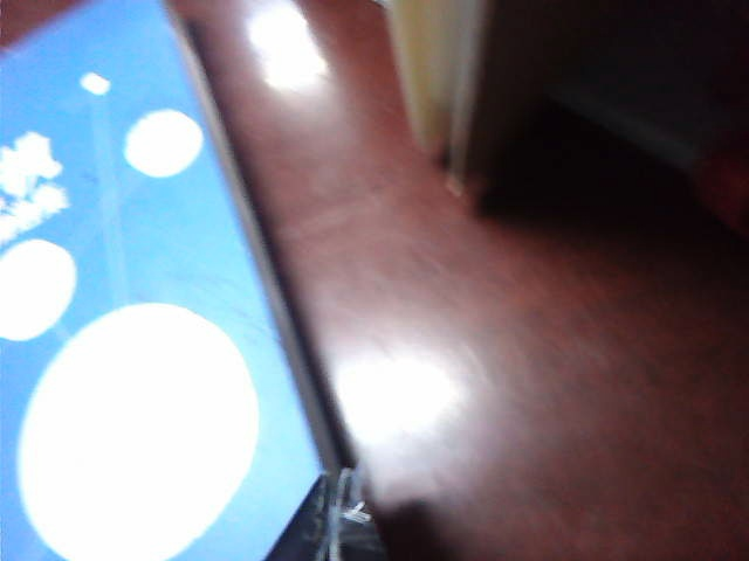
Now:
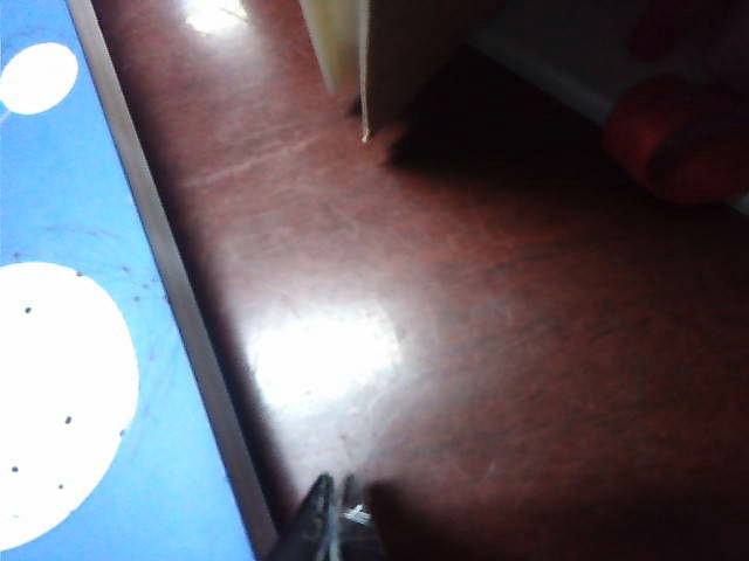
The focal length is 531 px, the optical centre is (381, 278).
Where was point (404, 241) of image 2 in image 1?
[492, 286]
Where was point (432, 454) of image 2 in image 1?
[527, 499]
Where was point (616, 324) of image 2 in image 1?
[713, 372]
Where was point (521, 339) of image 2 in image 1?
[615, 385]
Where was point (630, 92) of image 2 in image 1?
[720, 145]
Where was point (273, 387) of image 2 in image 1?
[366, 426]
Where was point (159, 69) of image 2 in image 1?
[257, 127]
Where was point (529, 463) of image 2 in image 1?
[629, 512]
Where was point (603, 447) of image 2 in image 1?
[705, 497]
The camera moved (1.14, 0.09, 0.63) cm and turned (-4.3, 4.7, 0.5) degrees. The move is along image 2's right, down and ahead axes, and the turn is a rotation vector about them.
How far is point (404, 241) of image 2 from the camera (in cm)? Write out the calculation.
Same point in image 1: (492, 286)
Lens distortion: small
Without the rotation = (492, 286) rotated by (4.3, -4.7, -0.5) degrees = (447, 245)
Disparity in x = 447 - 404 = 43 px
Pixels from centre = 447 - 381 = 66 px
Depth = (focal length × move right - pixels from centre × move ahead) / disparity = (531 × 1.14 - 66 × 0.63) / 43 = (605.34 - 41.58) / 43 = 563.76 / 43 = 13.1 cm
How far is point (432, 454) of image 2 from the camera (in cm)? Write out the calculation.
Same point in image 1: (527, 499)
Lens distortion: small
Without the rotation = (527, 499) rotated by (4.3, -4.7, -0.5) degrees = (479, 449)
Disparity in x = 479 - 432 = 47 px
Pixels from centre = 479 - 381 = 98 px
Depth = (focal length × move right - pixels from centre × move ahead) / disparity = (531 × 1.14 - 98 × 0.63) / 47 = (605.34 - 61.74) / 47 = 543.6 / 47 = 11.6 cm
